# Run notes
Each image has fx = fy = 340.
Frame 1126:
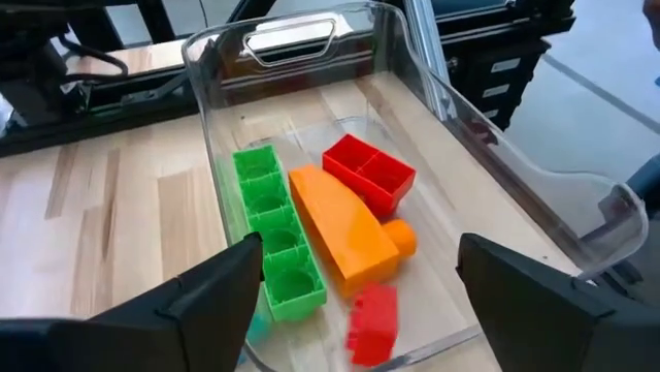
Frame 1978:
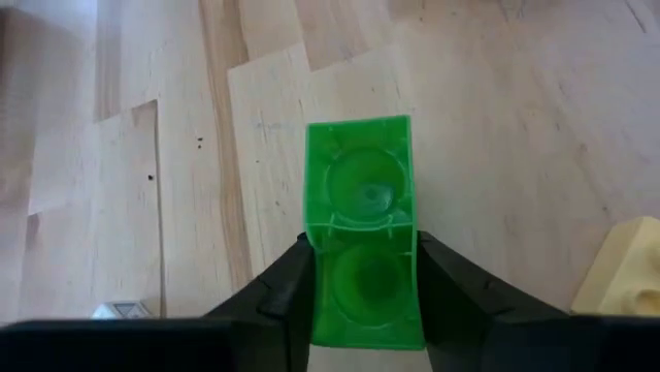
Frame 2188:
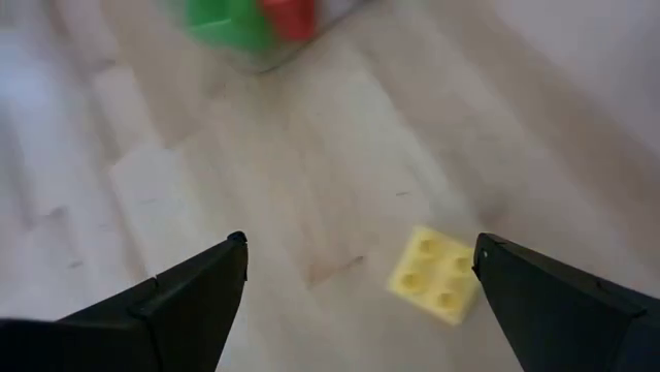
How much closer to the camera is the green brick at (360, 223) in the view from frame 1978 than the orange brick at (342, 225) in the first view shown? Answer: 4.6 in
